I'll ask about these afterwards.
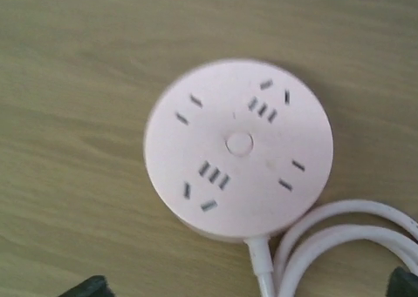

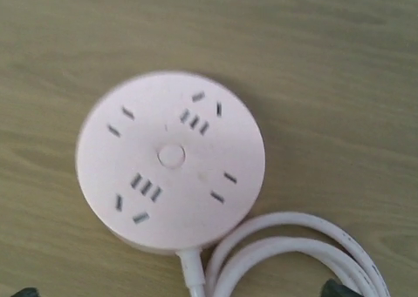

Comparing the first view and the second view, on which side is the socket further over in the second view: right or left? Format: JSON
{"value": "left"}
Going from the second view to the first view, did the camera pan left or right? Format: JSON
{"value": "left"}
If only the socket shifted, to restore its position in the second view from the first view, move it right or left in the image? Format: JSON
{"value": "left"}
